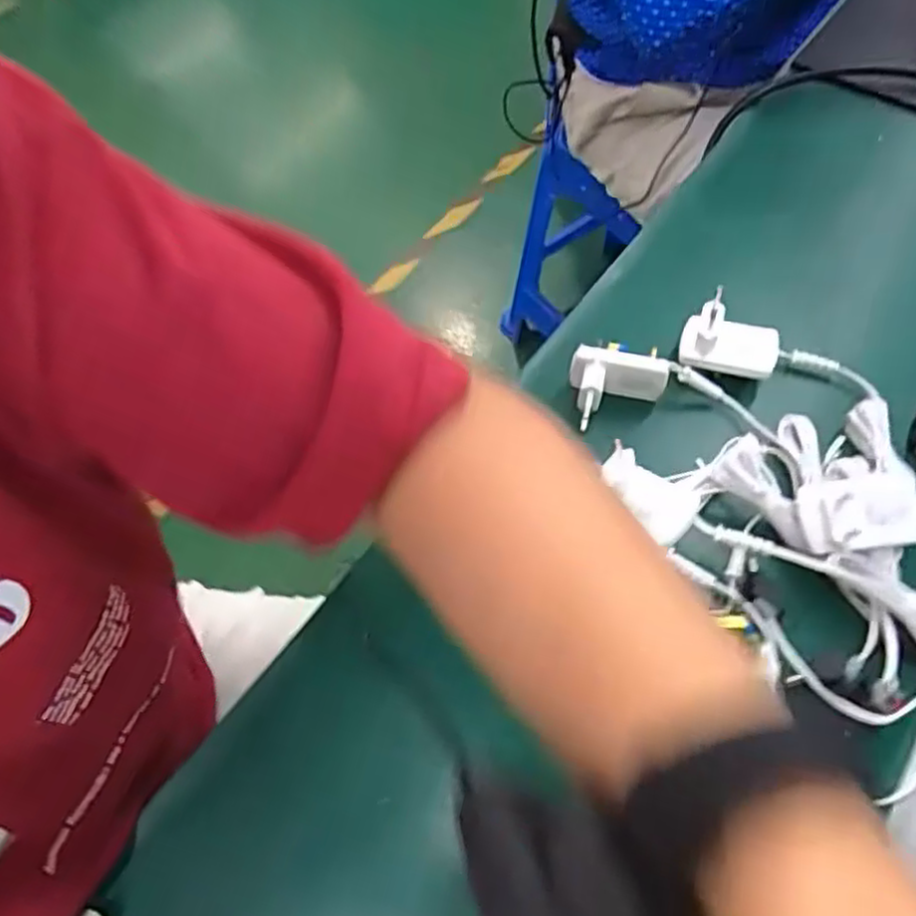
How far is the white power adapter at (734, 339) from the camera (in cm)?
46.1
